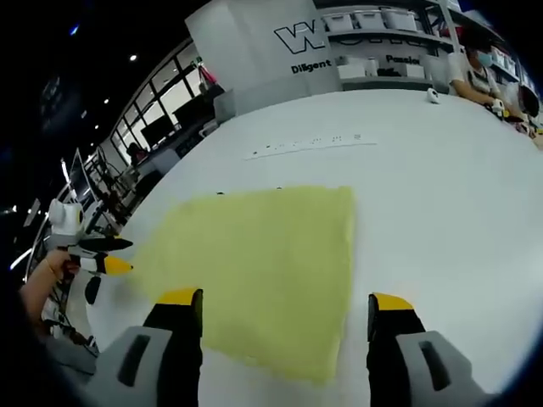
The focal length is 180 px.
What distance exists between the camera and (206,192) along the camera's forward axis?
35.3 cm

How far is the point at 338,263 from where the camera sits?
153 millimetres

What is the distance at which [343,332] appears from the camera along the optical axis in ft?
0.362

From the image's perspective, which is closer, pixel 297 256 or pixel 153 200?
pixel 297 256

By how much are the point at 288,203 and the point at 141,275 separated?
0.290m

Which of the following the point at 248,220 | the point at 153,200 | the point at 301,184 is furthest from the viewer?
the point at 153,200

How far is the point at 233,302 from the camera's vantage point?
159 mm

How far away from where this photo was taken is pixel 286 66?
1813 mm

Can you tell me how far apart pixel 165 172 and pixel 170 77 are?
2527mm

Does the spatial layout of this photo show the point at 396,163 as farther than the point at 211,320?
Yes

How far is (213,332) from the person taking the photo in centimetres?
13.9

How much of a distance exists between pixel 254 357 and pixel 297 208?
0.171 m

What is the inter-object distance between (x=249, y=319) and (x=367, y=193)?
0.633ft

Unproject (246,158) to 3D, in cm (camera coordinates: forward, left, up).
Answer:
(40.2, 8.4, 12.7)

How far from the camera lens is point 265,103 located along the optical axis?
91.5 centimetres

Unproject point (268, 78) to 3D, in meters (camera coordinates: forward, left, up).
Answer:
(1.932, 0.184, 1.822)

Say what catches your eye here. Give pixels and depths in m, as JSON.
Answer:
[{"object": "garment", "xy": [254, 263], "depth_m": 0.185}]

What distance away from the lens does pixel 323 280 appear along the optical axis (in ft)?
0.485
